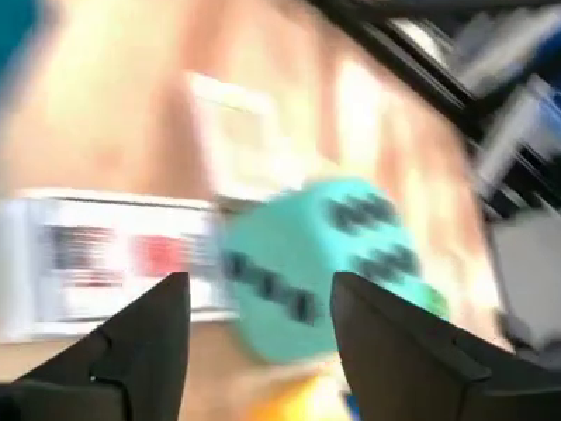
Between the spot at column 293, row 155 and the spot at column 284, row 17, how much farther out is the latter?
Approx. 9.2cm.
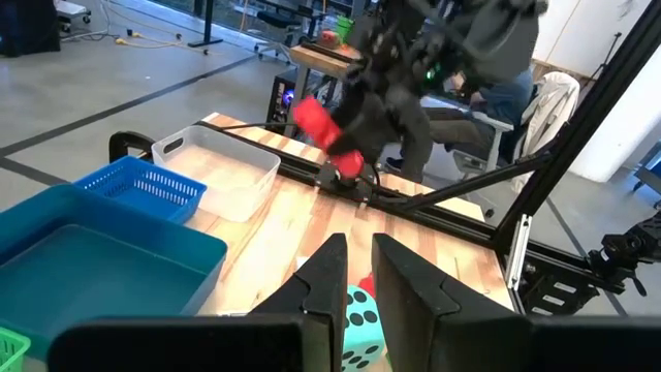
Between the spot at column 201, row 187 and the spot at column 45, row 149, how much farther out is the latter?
Approx. 137.4cm.
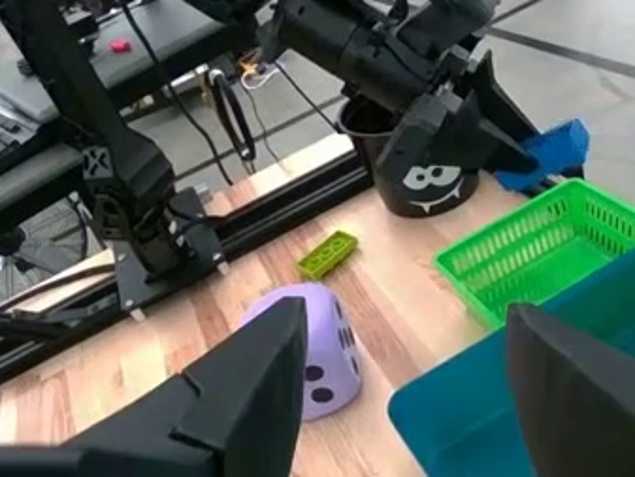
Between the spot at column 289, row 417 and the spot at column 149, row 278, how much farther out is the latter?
Approx. 61.9cm.
